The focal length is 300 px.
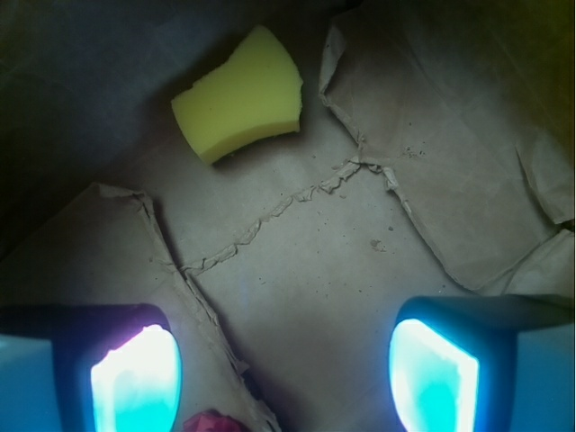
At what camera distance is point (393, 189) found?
0.142 m

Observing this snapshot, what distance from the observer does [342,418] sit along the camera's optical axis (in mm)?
130

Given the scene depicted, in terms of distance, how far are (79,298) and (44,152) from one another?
0.071 meters

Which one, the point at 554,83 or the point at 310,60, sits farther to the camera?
the point at 310,60

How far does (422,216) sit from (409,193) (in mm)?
13

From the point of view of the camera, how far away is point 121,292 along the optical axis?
140 mm

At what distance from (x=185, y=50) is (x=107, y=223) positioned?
9.2 cm

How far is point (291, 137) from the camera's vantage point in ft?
0.505

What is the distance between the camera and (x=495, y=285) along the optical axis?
0.441 ft

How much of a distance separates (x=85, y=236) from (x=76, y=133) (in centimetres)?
4.9

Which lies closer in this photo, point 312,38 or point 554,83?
point 554,83

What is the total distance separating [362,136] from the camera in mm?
145

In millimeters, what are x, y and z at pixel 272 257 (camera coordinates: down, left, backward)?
(18, 1, -145)

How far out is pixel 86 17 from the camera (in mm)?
103

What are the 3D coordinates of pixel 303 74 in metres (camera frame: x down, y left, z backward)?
(-0.077, -0.016, -0.154)

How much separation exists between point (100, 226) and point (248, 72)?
10.1cm

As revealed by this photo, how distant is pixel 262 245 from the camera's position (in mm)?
146

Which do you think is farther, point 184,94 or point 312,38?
point 312,38

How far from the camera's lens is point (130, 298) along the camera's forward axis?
0.140 meters

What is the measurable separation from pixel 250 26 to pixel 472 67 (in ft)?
0.373

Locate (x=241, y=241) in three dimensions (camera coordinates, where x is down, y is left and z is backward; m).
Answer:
(0.011, 0.016, -0.146)
